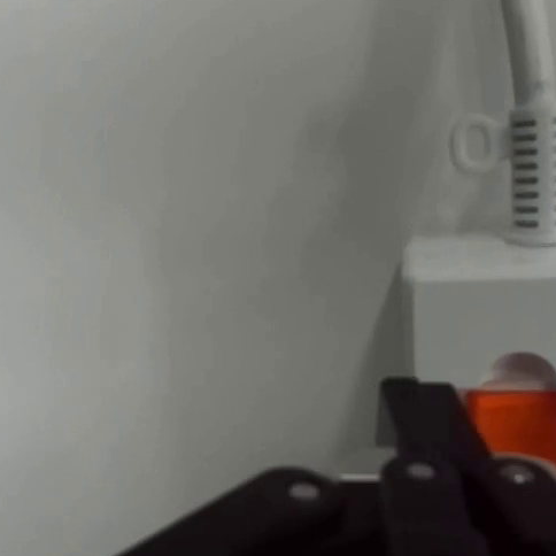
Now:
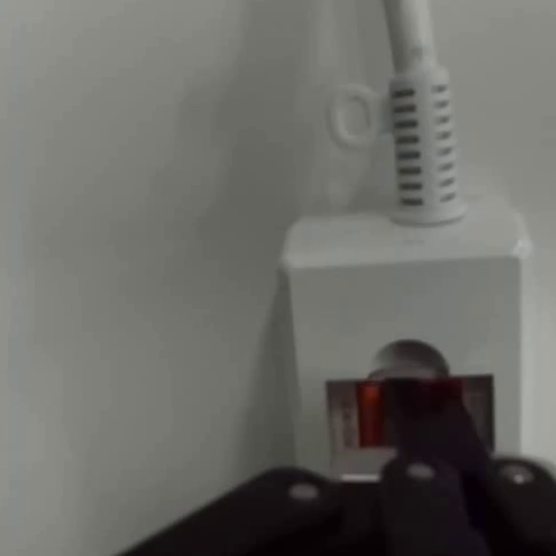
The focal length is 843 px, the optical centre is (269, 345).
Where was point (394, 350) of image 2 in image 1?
[507, 362]
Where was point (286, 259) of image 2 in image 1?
[409, 273]
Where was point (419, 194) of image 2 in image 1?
[535, 217]
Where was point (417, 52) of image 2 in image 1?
[538, 85]
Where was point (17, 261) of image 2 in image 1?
[145, 267]
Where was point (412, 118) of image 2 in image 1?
[532, 147]
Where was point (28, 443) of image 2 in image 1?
[141, 437]
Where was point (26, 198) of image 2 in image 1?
[158, 209]
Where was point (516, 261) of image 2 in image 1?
out of view
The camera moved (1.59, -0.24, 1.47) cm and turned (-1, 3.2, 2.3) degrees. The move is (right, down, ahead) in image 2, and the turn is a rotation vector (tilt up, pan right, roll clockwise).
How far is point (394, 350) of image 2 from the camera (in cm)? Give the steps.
In image 1: (507, 362)
Lens distortion: small
With the camera's turn undone = (507, 362) rotated by (1, -3.2, -2.3) degrees = (457, 339)
Shift in x = 457 - 394 = 63 px
Pixels from centre = 457 - 269 = 188 px
Depth = (focal length * move right - pixels from centre * move ahead) / shift = (843 * 1.59 - 188 * 1.47) / 63 = (1340.37 - 276.36) / 63 = 1064.01 / 63 = 16.9 cm
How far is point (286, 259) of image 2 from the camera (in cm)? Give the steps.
In image 1: (409, 273)
Lens distortion: small
With the camera's turn undone = (409, 273) rotated by (1, -3.2, -2.3) degrees = (358, 254)
Shift in x = 358 - 286 = 72 px
Pixels from centre = 358 - 269 = 89 px
Depth = (focal length * move right - pixels from centre * move ahead) / shift = (843 * 1.59 - 89 * 1.47) / 72 = (1340.37 - 130.83) / 72 = 1209.54 / 72 = 16.8 cm
